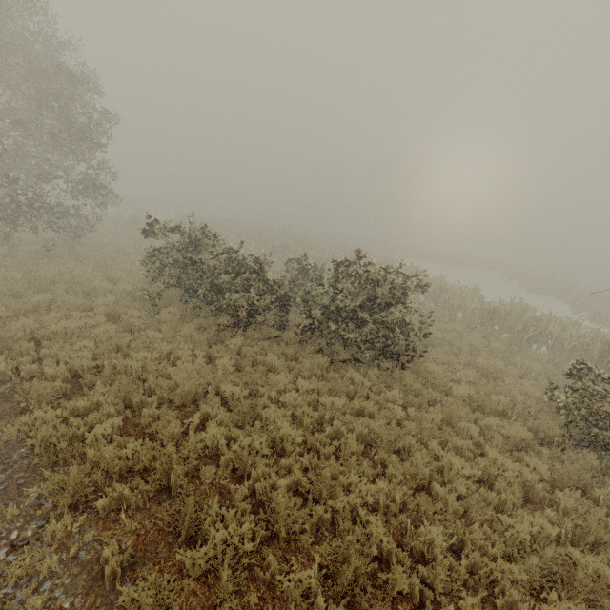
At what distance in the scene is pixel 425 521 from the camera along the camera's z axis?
187 inches

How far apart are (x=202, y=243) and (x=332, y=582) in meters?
10.2

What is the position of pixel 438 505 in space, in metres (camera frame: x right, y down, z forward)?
(2.36, 3.54, 5.38)

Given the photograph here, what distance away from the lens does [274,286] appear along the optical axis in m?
9.58

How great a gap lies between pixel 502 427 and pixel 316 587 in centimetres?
638

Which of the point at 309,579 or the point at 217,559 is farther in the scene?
the point at 217,559

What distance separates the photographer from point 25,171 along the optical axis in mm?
17453

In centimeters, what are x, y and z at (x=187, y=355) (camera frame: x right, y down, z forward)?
(-333, 142, 864)

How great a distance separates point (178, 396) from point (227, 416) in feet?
4.10

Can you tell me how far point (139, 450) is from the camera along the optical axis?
5.26m

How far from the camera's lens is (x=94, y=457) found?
5152mm

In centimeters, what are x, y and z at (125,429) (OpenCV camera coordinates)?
(-358, 248, 607)

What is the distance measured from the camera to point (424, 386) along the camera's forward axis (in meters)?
9.22

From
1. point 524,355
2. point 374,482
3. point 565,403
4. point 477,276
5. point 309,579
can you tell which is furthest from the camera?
point 477,276

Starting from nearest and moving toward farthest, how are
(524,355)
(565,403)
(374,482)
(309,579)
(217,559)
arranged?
(309,579) < (217,559) < (374,482) < (565,403) < (524,355)

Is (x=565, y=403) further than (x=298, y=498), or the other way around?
(x=565, y=403)

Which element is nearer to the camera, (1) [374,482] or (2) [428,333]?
(1) [374,482]

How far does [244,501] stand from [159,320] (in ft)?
23.2

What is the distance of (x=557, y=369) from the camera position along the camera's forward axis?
11.6 metres

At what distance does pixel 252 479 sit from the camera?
518 centimetres

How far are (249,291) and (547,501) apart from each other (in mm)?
8942

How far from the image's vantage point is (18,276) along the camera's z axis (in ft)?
39.6
